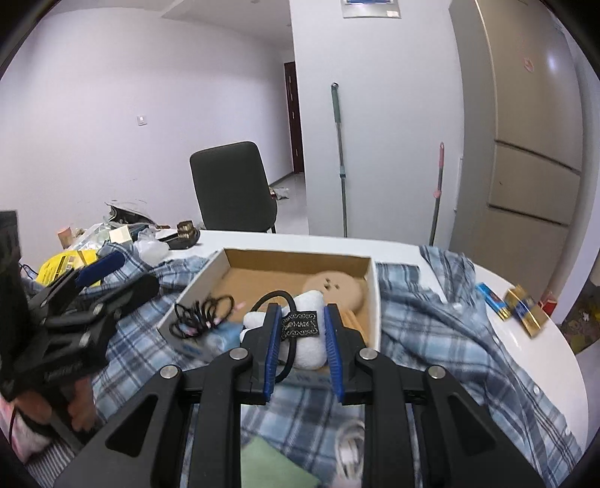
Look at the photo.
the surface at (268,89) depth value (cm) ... 292
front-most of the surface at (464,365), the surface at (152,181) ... surface at (464,365)
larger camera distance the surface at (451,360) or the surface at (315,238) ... surface at (315,238)
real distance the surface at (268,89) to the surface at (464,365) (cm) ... 385
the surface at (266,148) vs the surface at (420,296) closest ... surface at (420,296)
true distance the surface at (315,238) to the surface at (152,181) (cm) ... 179
